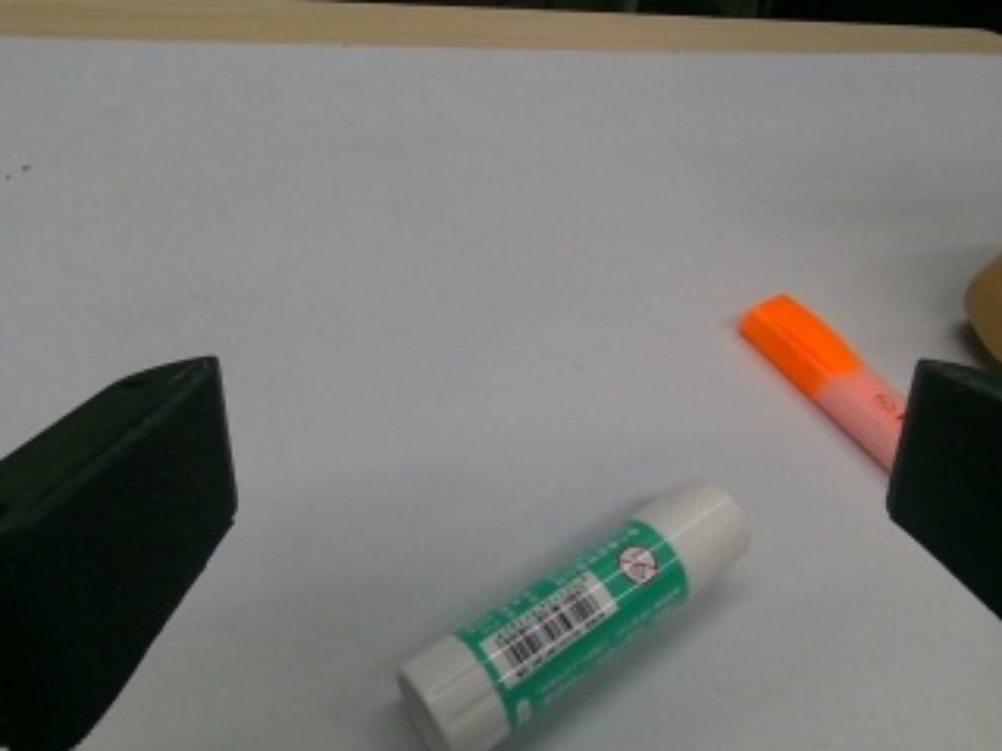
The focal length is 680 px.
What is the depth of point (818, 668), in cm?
18.6
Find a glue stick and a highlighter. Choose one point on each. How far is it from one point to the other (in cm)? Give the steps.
Glue stick: pixel (490, 674), depth ≈ 14.8 cm
Highlighter: pixel (781, 326), depth ≈ 25.4 cm
Gap across the image ≈ 13.4 cm
Depth gap = 25.4 − 14.8 = 10.6 cm
Straight-line distance = √(gap across the image² + depth gap²) = √(13.4² + 10.6²) = 17.1 cm
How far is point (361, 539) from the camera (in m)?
0.187
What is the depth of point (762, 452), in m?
0.231
